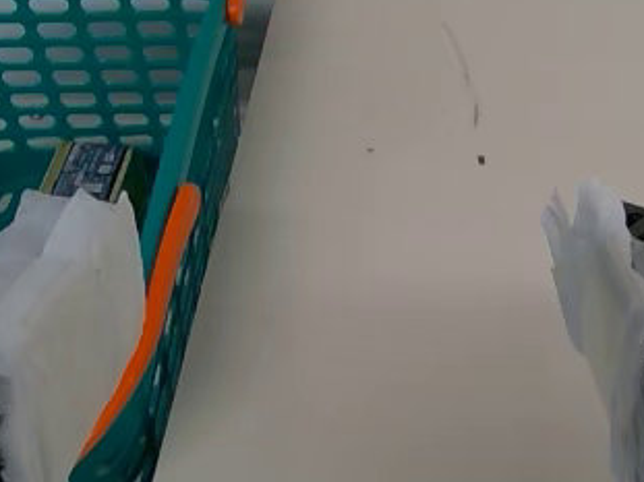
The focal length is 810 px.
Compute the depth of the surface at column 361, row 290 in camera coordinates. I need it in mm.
about 371 millimetres
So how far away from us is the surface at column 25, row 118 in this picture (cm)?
about 61.2 centimetres
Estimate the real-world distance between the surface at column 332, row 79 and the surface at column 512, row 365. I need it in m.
about 0.211 metres
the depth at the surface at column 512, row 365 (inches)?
about 13.4 inches
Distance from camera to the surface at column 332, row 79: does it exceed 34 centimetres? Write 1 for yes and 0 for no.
1
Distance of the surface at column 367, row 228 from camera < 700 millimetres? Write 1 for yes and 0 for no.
1
